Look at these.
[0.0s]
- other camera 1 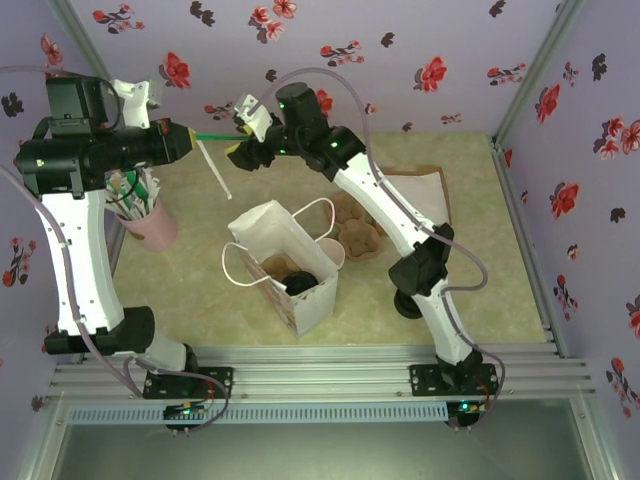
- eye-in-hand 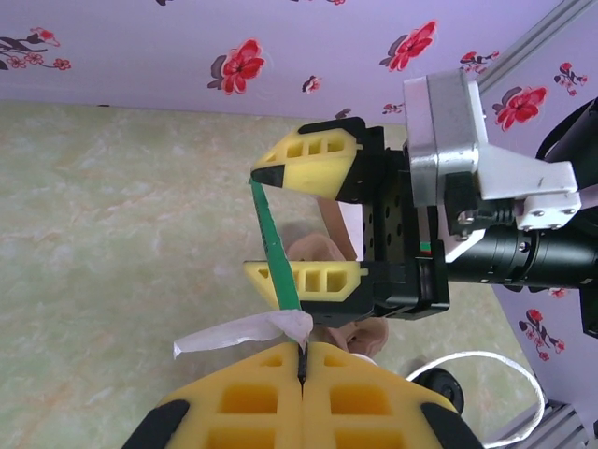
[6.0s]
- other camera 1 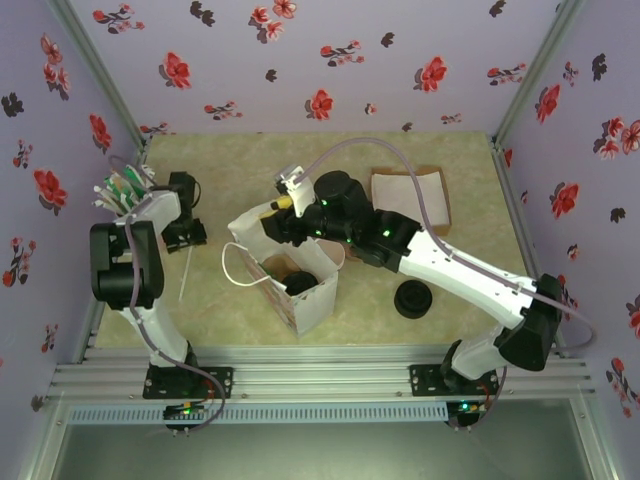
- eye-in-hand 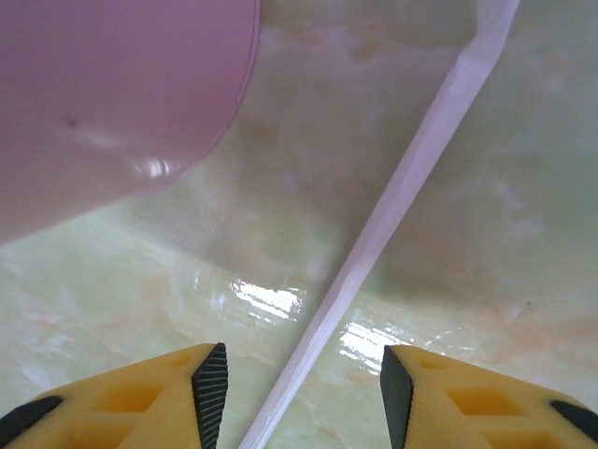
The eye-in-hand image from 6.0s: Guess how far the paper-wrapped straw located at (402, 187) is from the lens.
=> Along the camera's viewing axis, the paper-wrapped straw located at (402, 187) is 9.7 cm out.
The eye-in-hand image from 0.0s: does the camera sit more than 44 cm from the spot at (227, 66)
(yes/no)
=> Yes.
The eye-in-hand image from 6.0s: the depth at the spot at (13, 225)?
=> The spot at (13, 225) is at a depth of 12.5 cm.
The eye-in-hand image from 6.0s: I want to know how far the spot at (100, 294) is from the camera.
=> The distance from the camera to the spot at (100, 294) is 12.7 cm.
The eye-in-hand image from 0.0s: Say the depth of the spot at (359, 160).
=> The z-distance from the camera to the spot at (359, 160) is 20.3 cm.
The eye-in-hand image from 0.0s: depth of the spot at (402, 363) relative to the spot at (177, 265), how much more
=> Subtracting the depth of the spot at (177, 265) from that of the spot at (402, 363) gives 10.6 cm.
